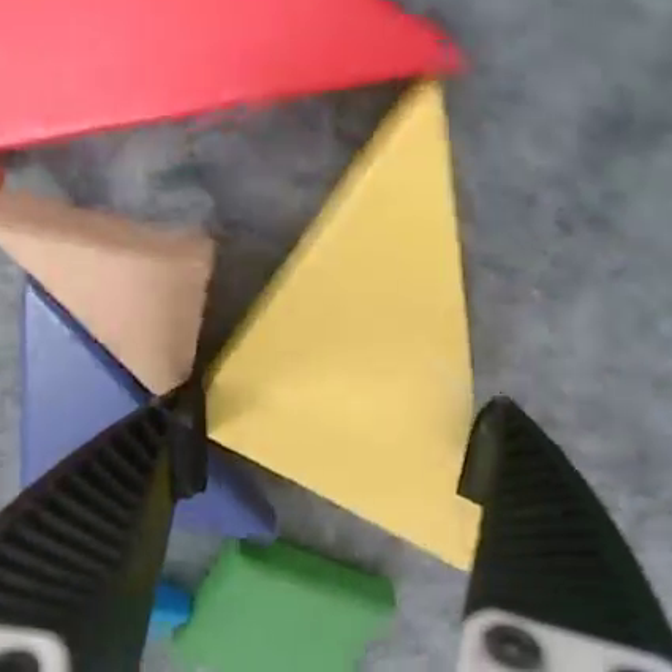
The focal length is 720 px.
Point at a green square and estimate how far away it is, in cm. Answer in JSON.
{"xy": [280, 607], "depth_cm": 14.5}
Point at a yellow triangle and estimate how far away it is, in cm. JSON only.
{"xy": [339, 388], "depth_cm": 11.9}
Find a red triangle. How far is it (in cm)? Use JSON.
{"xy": [73, 22], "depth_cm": 9.7}
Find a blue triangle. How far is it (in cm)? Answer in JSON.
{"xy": [79, 391], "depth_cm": 12.2}
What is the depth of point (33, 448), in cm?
12.9
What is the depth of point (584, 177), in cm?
10.7
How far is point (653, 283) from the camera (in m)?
0.114
